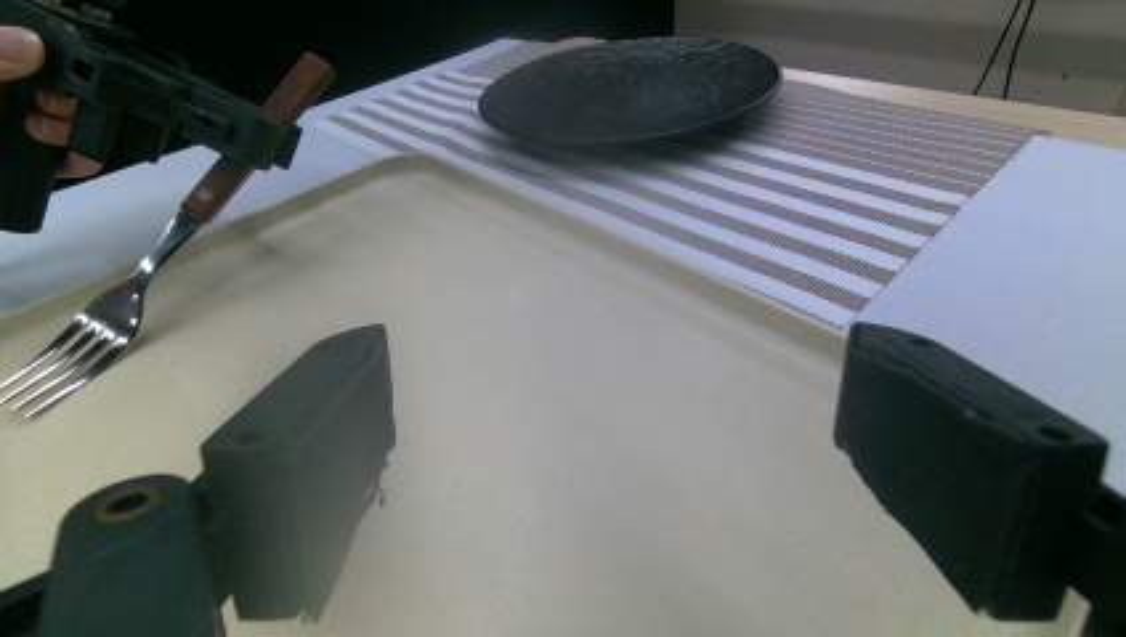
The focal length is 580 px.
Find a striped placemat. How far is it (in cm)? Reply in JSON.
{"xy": [800, 197], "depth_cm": 29.4}
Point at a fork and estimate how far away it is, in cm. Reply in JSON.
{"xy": [88, 349], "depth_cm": 25.8}
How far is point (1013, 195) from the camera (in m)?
0.27
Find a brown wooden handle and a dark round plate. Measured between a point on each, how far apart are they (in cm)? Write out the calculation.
Brown wooden handle: at (312, 75), depth ≈ 27.0 cm
Dark round plate: at (638, 88), depth ≈ 42.7 cm
Difference in the image plane ≈ 18.3 cm
Depth difference = 42.7 − 27.0 = 15.7 cm
Distance = √(difference in the image plane² + depth difference²) = √(18.3² + 15.7²) = 24.1 cm
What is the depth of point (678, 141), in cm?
36.5
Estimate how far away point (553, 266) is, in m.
0.27
